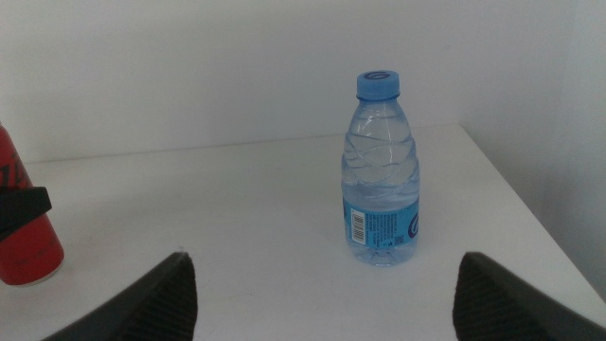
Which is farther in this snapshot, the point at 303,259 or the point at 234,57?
the point at 234,57

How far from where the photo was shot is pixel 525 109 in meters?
0.631

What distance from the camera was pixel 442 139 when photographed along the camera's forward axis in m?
0.606

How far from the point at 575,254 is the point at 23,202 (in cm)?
67.3

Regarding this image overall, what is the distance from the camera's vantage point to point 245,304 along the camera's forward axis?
1.163 ft

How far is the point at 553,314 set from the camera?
8.3 centimetres

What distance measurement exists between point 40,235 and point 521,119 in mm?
630

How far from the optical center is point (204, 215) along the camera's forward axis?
1.576 feet

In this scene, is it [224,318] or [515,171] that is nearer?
[224,318]

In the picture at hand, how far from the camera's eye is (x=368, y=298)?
351 millimetres

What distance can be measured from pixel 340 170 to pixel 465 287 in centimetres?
43.9

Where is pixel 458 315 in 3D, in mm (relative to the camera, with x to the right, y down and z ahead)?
(42, 39, 116)

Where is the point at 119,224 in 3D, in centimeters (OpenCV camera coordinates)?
(-20.3, 6.0, 47.7)

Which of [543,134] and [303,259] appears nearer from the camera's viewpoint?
[303,259]

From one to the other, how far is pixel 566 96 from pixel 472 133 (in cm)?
13.2

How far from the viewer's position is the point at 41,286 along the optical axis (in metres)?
0.390

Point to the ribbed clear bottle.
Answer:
(381, 170)

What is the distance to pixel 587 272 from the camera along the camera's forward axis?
0.583 m
